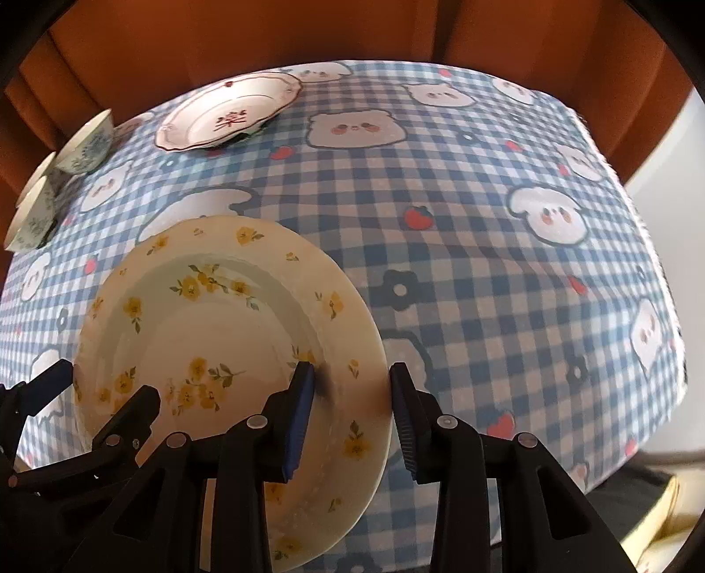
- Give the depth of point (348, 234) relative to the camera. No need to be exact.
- 19 centimetres
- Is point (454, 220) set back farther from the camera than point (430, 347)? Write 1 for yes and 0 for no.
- 1
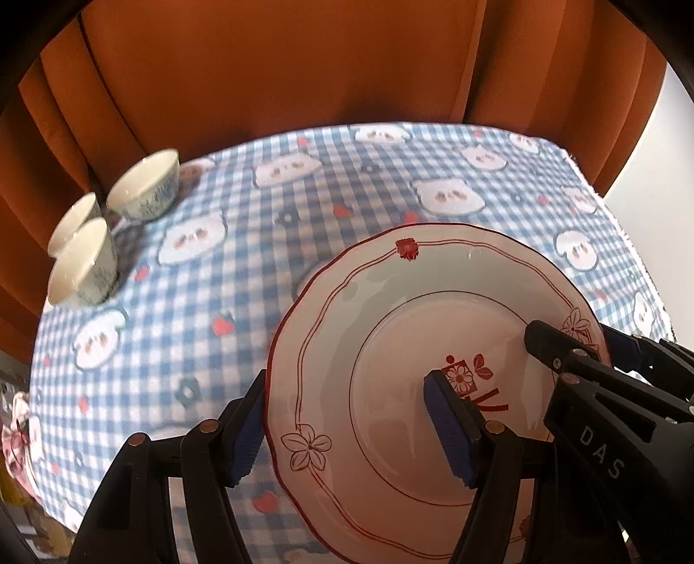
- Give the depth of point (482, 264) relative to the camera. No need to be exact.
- 13 centimetres
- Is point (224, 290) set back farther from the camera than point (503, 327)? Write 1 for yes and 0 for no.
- 1
